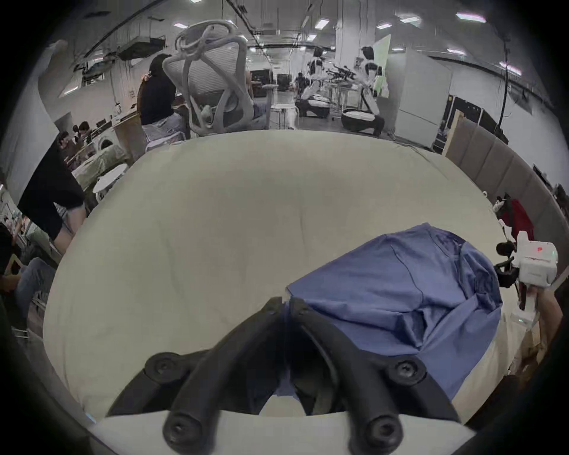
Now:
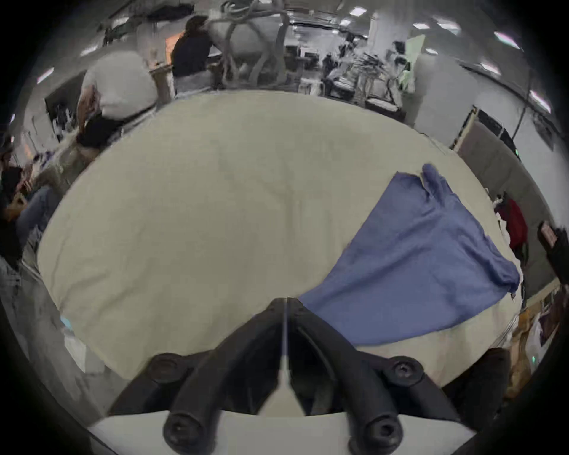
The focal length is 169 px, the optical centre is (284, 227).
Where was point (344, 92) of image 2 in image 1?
[320, 109]
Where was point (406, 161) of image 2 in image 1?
[397, 206]
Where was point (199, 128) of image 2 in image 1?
[153, 210]
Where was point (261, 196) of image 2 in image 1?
[213, 331]
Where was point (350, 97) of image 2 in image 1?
[326, 114]
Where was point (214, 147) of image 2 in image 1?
[164, 248]
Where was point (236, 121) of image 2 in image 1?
[190, 195]
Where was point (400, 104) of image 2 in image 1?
[377, 111]
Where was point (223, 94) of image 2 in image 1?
[186, 146]
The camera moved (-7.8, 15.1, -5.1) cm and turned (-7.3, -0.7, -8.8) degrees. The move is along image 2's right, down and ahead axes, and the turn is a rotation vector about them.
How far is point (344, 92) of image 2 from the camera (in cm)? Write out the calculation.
Same point in image 1: (320, 109)
Lens distortion: too large to triangulate
Estimated depth ≈ 246.6 cm
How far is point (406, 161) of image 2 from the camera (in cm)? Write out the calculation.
Same point in image 1: (397, 206)
Lens distortion: too large to triangulate
Estimated depth ≈ 41.2 cm
